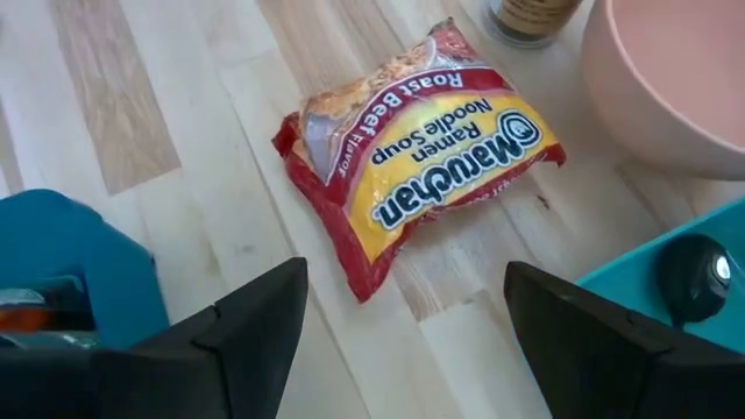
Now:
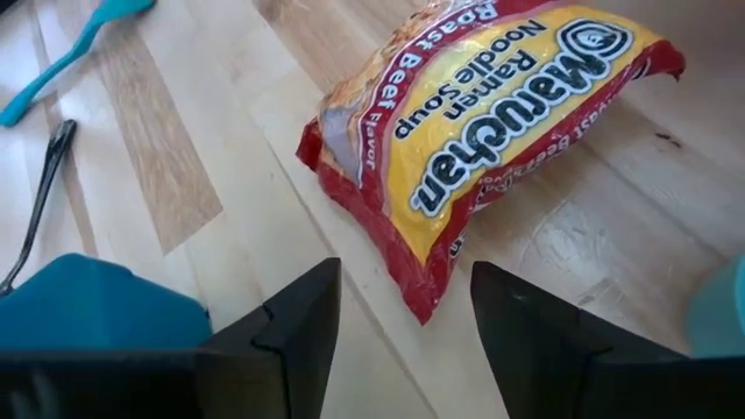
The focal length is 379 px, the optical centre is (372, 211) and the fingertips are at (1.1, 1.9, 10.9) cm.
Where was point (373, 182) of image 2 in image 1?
[339, 185]
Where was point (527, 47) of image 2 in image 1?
[477, 120]
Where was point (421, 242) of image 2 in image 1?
[374, 245]
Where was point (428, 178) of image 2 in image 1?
[391, 201]
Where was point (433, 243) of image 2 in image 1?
[385, 248]
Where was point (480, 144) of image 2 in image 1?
[432, 186]
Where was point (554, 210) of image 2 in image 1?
[462, 234]
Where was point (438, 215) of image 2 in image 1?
[393, 230]
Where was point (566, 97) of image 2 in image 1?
[493, 166]
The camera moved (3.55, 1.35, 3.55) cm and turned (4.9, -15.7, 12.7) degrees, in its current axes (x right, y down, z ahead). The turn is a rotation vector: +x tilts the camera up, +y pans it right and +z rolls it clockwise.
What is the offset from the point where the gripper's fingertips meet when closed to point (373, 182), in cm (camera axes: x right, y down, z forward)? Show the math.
In image 1: (339, 185)
Lens distortion: small
Without the rotation = (339, 185) rotated by (-4.9, 15.7, -12.7) degrees = (442, 214)
Parallax in x = 442 - 373 = 69 px
Pixels from centre = 442 - 372 = 70 px
Depth = (focal length * move right - pixels from centre * move ahead) / parallax = (379 * 3.55 - 70 * 3.55) / 69 = (1345.45 - 248.5) / 69 = 1096.95 / 69 = 15.9 cm
Right of the camera = (x - centre x) * depth / focal length = (373 - 372) * 15.9 / 379 = 0.0 cm
Down from the camera = (y - centre y) * depth / focal length = (182 - 211) * 15.9 / 379 = -1.2 cm
From the fingertips = (right, down, depth) - fingertips = (0.0, -1.2, 15.9) - (1.1, 1.9, 10.9) = (-1.1, -3.1, 5.0) cm
Would closing now pinch that exact spot? no
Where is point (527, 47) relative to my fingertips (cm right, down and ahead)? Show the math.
In image 1: (477, 120)
Lens distortion: small
Without the rotation = (477, 120) rotated by (-4.9, 15.7, -12.7) degrees = (574, 110)
Parallax in y = 110 - 47 = 63 px
Pixels from centre = 110 - 211 = -101 px
Depth = (focal length * move down - pixels from centre * move ahead) / parallax = (379 * 1.35 - (-101) * 3.55) / 63 = (511.65 - (-358.55)) / 63 = 870.2 / 63 = 13.8 cm
Right of the camera = (x - centre x) * depth / focal length = (527 - 372) * 13.8 / 379 = 5.6 cm
Down from the camera = (y - centre y) * depth / focal length = (47 - 211) * 13.8 / 379 = -6.0 cm
From the fingertips = (right, down, depth) - fingertips = (5.6, -6.0, 13.8) - (1.1, 1.9, 10.9) = (4.5, -7.9, 2.9) cm
Would closing now pinch that exact spot? no
